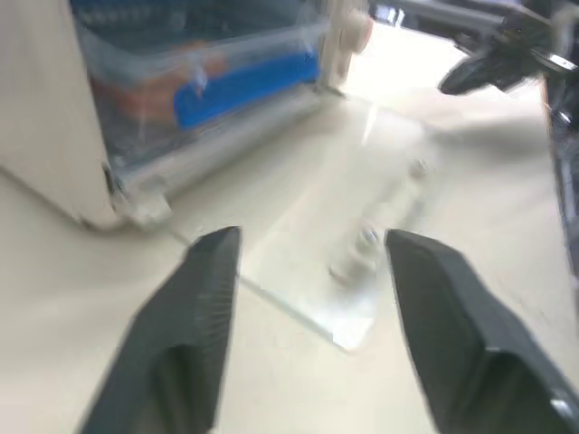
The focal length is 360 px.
**How far away from the viewer does the spot at pixel x=286, y=101 sit, in mm?**
321 mm

**Which one is more in the foreground, the spot at pixel x=334, y=278 or the spot at pixel x=431, y=227?**
the spot at pixel x=334, y=278

**How far away from the viewer does the spot at pixel x=40, y=209 sit, in mm?**
223 mm

**Please report the distance between the lens and the spot at pixel x=218, y=146. I need it in mm.**
248 mm

**depth of the spot at pixel x=180, y=174
I need it in mm.**
222 mm

